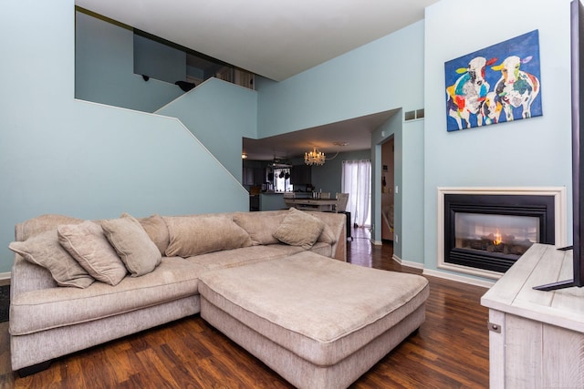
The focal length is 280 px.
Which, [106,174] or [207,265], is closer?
[207,265]

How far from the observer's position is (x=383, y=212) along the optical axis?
598 centimetres

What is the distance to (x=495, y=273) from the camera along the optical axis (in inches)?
119

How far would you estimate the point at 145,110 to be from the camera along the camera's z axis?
6.32m

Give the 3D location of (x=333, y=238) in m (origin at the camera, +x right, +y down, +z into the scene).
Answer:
(0.50, 0.53, 3.39)

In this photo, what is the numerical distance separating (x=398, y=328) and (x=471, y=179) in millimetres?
2274

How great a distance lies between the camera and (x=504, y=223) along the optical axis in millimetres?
3062

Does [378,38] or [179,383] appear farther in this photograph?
[378,38]

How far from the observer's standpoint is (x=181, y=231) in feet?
8.48

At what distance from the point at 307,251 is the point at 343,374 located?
4.89ft

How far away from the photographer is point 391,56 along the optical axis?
419 centimetres

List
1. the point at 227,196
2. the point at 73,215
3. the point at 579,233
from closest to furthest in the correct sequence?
the point at 579,233 < the point at 73,215 < the point at 227,196

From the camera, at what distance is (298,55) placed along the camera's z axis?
493cm

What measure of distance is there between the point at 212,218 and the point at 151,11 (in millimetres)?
3029

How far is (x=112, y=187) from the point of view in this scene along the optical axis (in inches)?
162

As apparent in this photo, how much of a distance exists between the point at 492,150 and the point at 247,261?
285cm

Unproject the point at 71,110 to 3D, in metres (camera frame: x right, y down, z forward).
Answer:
(-2.98, -1.13, 3.81)

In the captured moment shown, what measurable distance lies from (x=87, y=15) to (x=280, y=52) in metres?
4.06

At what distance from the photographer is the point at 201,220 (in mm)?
2760

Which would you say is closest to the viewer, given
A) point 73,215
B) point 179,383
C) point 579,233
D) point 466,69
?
point 579,233

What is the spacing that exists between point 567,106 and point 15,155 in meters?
5.97

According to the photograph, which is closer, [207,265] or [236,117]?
[207,265]

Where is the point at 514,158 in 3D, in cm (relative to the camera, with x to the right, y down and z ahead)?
(231, -37, 293)
